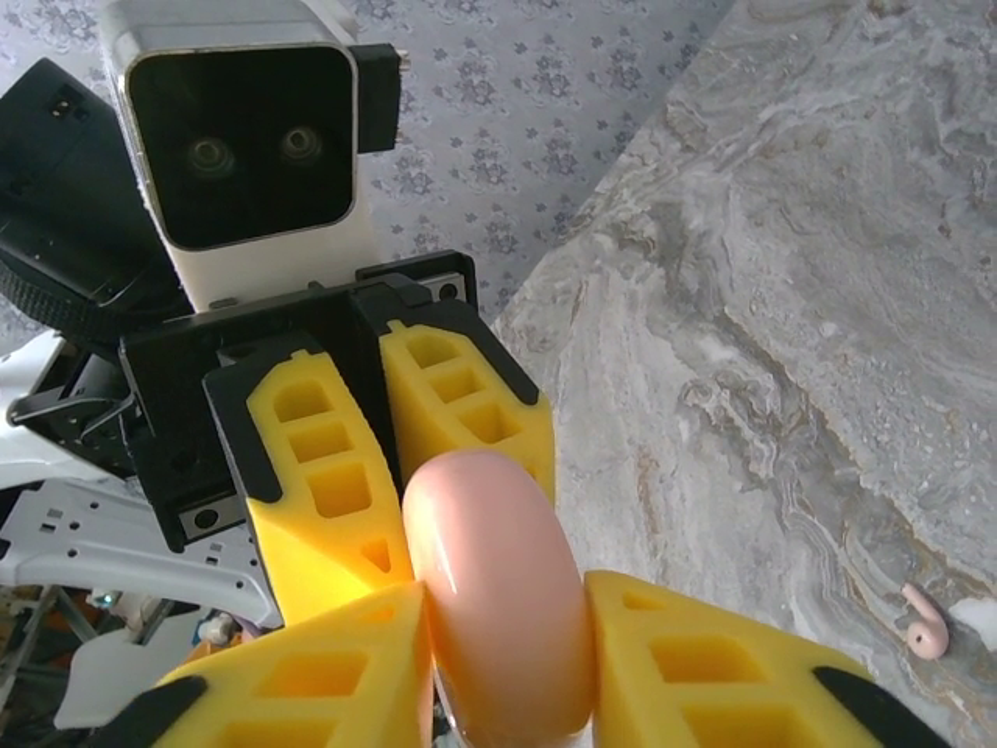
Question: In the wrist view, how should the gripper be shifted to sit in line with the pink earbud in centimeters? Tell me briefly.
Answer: About 19.4 centimetres to the right and 15.3 centimetres down.

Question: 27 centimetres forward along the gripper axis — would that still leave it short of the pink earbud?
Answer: Nope

